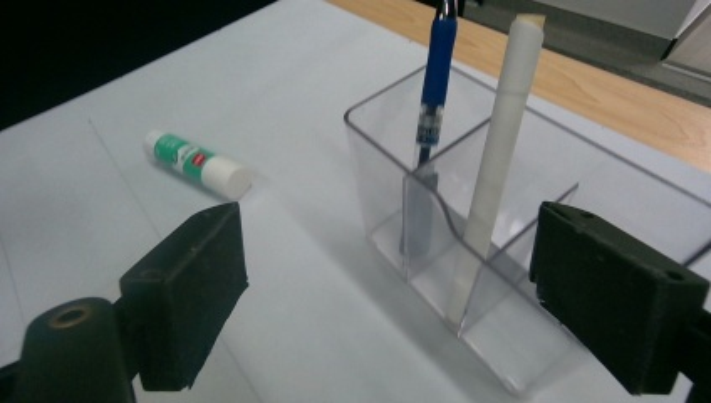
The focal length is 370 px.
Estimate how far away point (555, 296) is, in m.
0.090
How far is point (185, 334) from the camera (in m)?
0.066
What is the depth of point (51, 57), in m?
0.409
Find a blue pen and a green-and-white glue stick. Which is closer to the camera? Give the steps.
Blue pen: at (443, 34), depth ≈ 16.2 cm
Green-and-white glue stick: at (208, 168), depth ≈ 26.2 cm
Compare the depths: 16.2 < 26.2
Answer: blue pen
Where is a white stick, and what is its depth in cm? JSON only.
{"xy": [524, 44], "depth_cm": 13.3}
